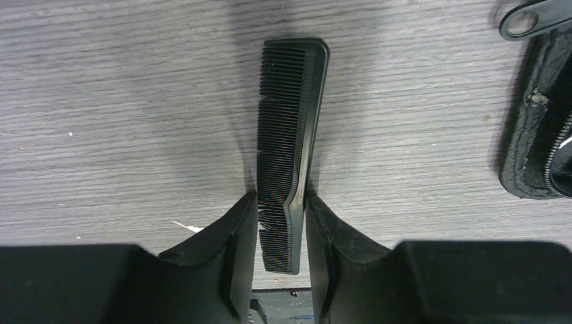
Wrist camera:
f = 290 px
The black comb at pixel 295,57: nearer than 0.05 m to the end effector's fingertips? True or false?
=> false
